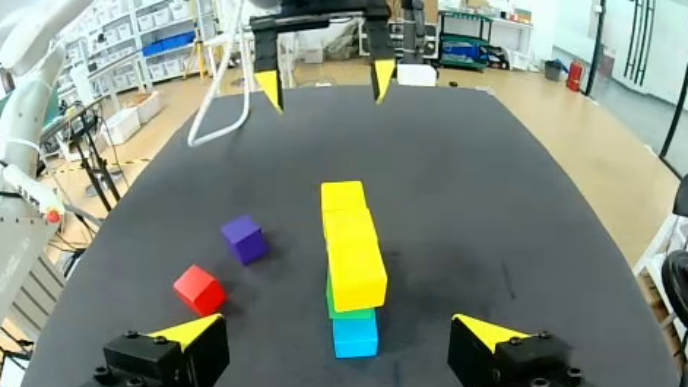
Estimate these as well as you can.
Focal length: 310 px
- If I put my fingers on the right side of the purple cube at (244,235), from the camera's view, are they between the purple cube at (244,235) and the centred yellow cube at (358,272)?
- yes
- Which way do you tap the purple cube at (244,235), left or right in this view, to open the gap between it and the centred yellow cube at (358,272)?
- left
- Someone ordered these by distance from the lens, farthest first: the purple cube at (244,235), then the centred yellow cube at (358,272). Is that correct or wrong?
- correct
- In a NumPy image array indexed as img[row, col] with row 0 at the top, is the row index of the blue cube at (355,335) larger than that of the purple cube at (244,235)?
- yes
- Which is nearer to bumping into the top border of the picture: the blue cube at (355,335) or the purple cube at (244,235)?
- the purple cube
- Moving straight from the camera at a steady speed, which of the centred yellow cube at (358,272) or the purple cube at (244,235) would be reached later?
- the purple cube
